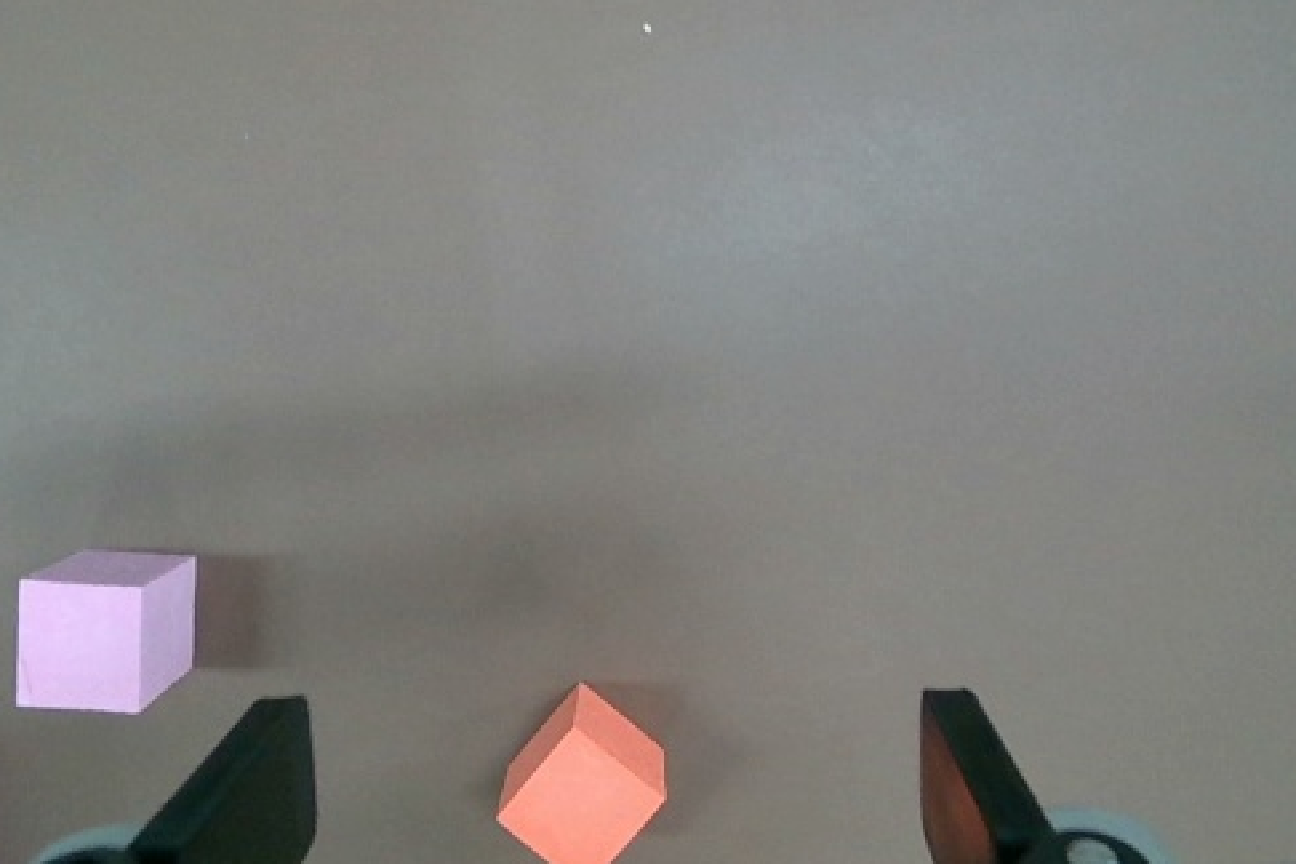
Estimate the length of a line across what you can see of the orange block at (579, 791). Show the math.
True size: about 7.9 cm
Edges: (530, 849), (636, 725)
Size in the image = sqrt((636 - 530)^2 + (849 - 725)^2) = 163 px
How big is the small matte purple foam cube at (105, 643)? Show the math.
True size: about 7.9 cm
Edges: (103, 709), (109, 552)
Size in the image = sqrt((109 - 103)^2 + (709 - 552)^2) = 157 px
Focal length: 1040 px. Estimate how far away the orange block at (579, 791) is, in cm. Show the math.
Distance = focal length * true size / size in the image = 1040 * 7.9 / 163 = 50.4 cm
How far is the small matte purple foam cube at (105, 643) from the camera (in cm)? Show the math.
Distance = focal length * true size / size in the image = 1040 * 7.9 / 157 = 52.3 cm
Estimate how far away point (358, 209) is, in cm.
54.8
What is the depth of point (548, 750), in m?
0.512
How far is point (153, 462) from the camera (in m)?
0.553
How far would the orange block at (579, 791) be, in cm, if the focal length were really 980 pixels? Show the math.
Distance = focal length * true size / size in the image = 980 * 7.9 / 163 = 47.5 cm
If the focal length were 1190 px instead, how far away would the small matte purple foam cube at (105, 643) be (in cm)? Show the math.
Distance = focal length * true size / size in the image = 1190 * 7.9 / 157 = 59.9 cm
